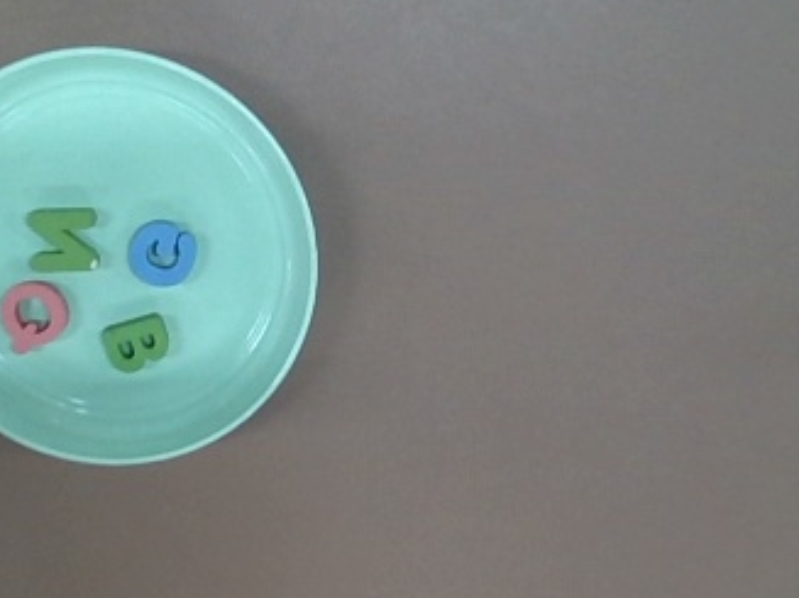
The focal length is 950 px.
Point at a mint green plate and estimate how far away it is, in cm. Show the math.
Position in the image: (120, 140)
Edge pixels: (105, 50), (105, 462)
Apparent size = 462 - 50 = 412 px
Real size ≈ 19.6 cm
Depth = focal length · real size / apparent size = 950 · 19.6 / 412 = 45.2 cm
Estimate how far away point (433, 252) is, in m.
0.47
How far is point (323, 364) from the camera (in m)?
0.49
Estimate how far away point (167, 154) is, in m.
0.45
